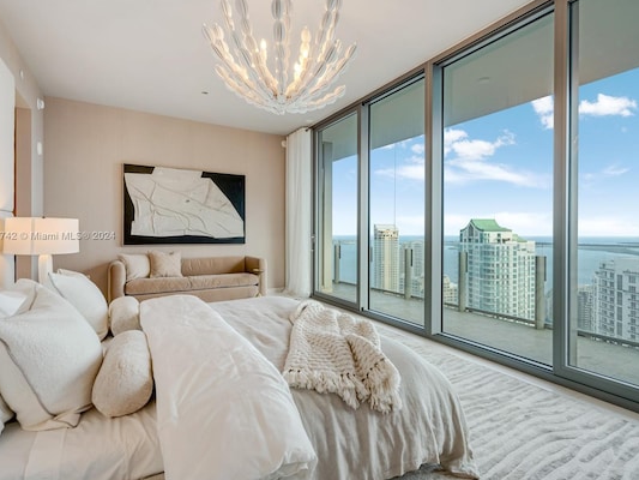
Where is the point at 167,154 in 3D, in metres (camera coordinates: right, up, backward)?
(-2.20, 1.25, -5.46)

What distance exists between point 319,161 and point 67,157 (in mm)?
3360

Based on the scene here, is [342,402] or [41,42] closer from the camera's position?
[342,402]

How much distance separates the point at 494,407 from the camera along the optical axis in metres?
2.14

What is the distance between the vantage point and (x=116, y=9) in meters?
2.88

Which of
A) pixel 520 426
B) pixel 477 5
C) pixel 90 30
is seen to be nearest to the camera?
pixel 520 426

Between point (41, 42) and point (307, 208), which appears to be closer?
point (41, 42)

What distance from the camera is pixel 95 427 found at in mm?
1220

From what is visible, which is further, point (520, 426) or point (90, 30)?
point (90, 30)

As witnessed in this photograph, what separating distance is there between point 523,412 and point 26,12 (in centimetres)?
453

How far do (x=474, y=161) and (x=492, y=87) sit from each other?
2.21 ft

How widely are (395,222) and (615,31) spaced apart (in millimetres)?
2527

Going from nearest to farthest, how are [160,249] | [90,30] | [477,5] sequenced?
[477,5] < [90,30] < [160,249]

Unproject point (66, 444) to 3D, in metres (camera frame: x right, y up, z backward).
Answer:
(-0.75, -0.61, -1.14)

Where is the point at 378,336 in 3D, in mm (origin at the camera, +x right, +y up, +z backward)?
(291, -471, -1764)

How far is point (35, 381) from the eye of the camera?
1206 millimetres

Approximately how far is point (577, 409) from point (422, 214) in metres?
2.14

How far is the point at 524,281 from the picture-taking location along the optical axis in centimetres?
286

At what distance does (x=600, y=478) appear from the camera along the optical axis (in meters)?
1.51

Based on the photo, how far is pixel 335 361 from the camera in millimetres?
1530

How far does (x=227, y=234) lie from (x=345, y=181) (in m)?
2.08

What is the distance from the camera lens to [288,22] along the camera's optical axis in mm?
2109

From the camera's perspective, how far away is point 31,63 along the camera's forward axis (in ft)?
12.6
